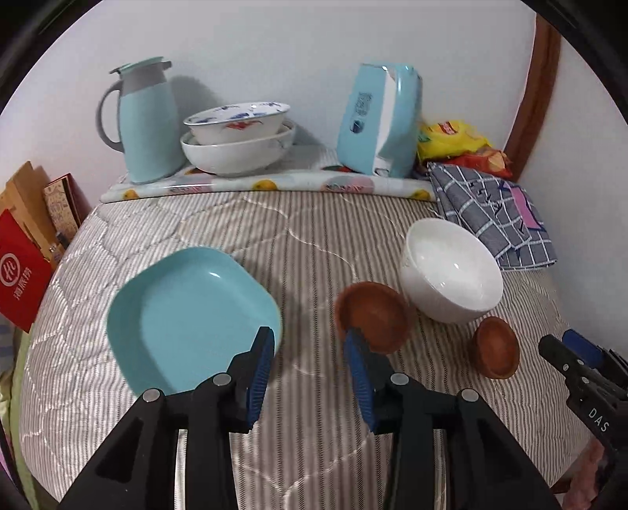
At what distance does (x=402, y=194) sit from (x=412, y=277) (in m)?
0.20

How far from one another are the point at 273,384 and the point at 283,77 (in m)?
0.50

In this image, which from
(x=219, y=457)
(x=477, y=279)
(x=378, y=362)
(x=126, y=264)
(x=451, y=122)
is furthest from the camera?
(x=451, y=122)

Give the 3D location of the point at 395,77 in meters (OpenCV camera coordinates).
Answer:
(0.113, -0.259, 0.227)

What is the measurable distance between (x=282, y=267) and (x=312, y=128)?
0.35 metres

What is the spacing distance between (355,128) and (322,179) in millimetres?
110

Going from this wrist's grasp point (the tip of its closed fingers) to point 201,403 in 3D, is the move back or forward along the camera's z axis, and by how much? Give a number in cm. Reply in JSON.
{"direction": "back", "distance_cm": 6.7}

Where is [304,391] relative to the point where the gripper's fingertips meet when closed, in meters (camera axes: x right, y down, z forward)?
(-0.005, 0.064, 0.054)

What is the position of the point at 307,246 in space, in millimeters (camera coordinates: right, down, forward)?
(-3, -31, 283)

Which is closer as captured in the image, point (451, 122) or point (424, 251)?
point (424, 251)

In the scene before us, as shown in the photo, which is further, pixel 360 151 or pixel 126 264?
pixel 360 151

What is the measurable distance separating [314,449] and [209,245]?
24.5 centimetres

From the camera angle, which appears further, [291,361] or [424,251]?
[424,251]

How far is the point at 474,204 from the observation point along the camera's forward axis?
272 mm

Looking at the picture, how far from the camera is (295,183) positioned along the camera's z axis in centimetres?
33.2

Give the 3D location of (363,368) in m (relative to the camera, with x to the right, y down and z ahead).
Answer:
(0.020, 0.037, 0.086)

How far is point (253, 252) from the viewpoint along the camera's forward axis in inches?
10.71

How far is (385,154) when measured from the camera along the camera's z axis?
1.046 feet

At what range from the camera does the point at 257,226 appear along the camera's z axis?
297 millimetres

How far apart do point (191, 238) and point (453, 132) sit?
51.0cm

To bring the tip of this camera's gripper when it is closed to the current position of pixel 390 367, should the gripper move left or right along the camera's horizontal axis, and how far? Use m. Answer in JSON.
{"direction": "right", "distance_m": 0.031}

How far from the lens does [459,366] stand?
200 millimetres

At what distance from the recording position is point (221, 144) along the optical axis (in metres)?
0.27

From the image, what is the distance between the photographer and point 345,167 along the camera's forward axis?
402 millimetres

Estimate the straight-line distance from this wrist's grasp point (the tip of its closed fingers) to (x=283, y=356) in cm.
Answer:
8.5

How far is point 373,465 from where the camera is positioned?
0.15 m

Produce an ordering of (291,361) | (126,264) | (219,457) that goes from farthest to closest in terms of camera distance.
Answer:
(126,264), (291,361), (219,457)
